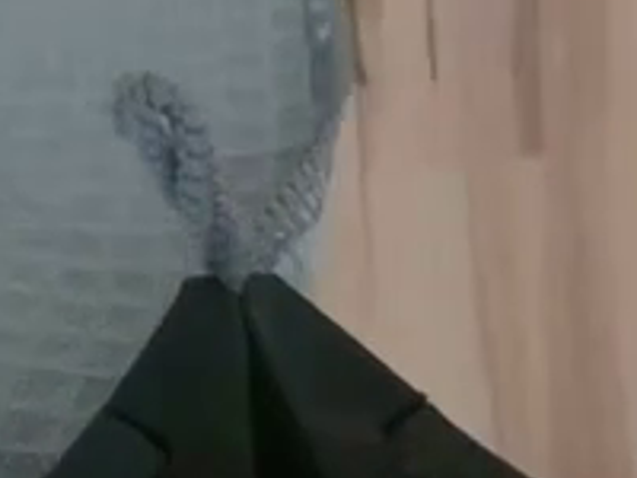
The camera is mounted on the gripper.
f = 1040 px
Seen from the camera, the surface at column 635, row 403 lies at a depth of 30.6 cm.
Seen from the camera, the surface at column 157, row 466 lies at a depth of 6.7 cm.
Seen from the camera, the surface at column 568, row 333 lies at a depth of 29.4 cm.
Seen from the camera, the surface at column 444, row 224 lies at a depth of 27.3 cm.
Seen from the camera, the surface at column 622, row 43 lies at a depth of 28.5 cm.
Seen from the camera, the surface at column 616, row 406 lies at a depth of 30.4 cm.
The real-world distance between the surface at column 616, row 406 and the surface at column 514, row 192 is approximately 6.8 cm.
